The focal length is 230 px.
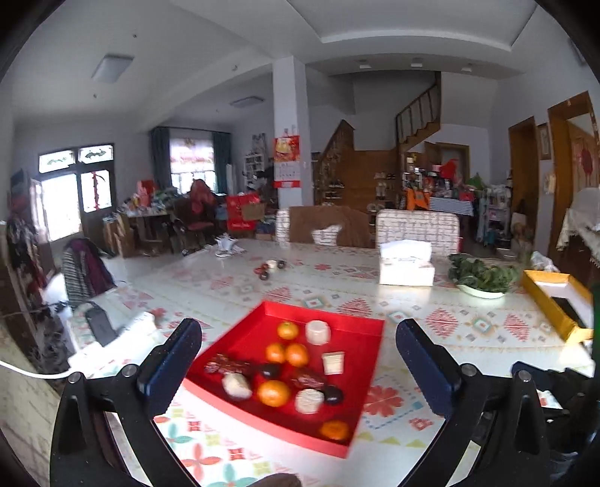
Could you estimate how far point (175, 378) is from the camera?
0.072 m

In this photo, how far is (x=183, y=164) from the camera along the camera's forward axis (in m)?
5.437

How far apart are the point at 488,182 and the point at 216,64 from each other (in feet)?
18.399

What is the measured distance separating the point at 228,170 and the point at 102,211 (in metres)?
4.246

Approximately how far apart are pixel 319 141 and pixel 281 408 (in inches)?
220.48

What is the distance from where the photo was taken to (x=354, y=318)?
1.238 ft

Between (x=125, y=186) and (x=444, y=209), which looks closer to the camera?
(x=444, y=209)

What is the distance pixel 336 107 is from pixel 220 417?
18.430 ft

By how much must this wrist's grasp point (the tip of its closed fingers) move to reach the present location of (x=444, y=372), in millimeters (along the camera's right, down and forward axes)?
(54, 9, -67)

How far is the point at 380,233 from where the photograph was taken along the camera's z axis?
40.98 inches

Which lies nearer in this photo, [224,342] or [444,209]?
[224,342]

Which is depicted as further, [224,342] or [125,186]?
[125,186]

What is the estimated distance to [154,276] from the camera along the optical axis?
679 millimetres

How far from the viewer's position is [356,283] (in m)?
0.581

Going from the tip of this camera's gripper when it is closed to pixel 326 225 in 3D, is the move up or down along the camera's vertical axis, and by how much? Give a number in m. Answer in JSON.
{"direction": "up", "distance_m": 0.167}

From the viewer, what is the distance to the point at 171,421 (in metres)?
0.203

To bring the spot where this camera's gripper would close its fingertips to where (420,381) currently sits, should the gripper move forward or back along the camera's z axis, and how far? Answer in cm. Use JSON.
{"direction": "back", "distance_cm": 5.3}

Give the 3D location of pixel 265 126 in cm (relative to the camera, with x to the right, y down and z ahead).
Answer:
(-101.2, -378.3, 614.7)

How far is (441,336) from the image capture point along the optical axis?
339mm

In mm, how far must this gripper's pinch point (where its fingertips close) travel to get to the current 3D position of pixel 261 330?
305

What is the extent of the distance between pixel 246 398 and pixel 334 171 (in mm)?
4476

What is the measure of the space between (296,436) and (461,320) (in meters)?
0.384

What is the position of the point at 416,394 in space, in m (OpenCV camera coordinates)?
(0.157, 0.190, 0.237)

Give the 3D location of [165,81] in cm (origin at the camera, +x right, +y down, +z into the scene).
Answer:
(-237.9, -303.2, 271.4)

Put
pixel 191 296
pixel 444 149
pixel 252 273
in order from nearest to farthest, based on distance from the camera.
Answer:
pixel 191 296 < pixel 252 273 < pixel 444 149

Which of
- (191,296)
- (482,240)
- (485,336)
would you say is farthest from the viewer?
(482,240)

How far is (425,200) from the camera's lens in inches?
99.39
